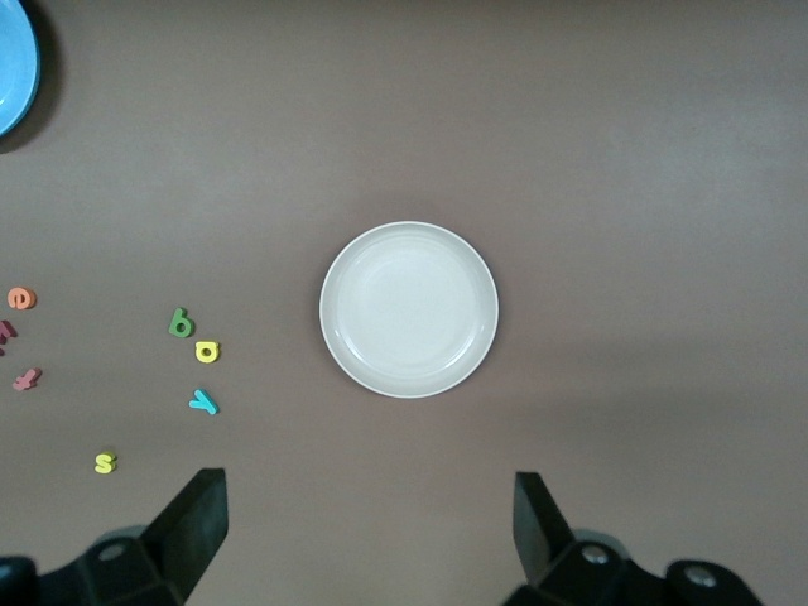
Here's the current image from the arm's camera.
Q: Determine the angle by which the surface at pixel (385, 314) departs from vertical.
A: Approximately 88 deg
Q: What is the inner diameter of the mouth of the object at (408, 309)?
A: Approximately 19cm
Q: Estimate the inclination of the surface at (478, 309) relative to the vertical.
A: Approximately 63 deg
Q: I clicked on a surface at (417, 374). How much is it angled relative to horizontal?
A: Approximately 23 deg
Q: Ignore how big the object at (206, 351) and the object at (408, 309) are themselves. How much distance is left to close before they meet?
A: Approximately 13cm
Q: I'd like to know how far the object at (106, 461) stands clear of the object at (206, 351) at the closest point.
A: Approximately 16cm
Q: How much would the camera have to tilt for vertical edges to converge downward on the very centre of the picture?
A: Approximately 7 deg
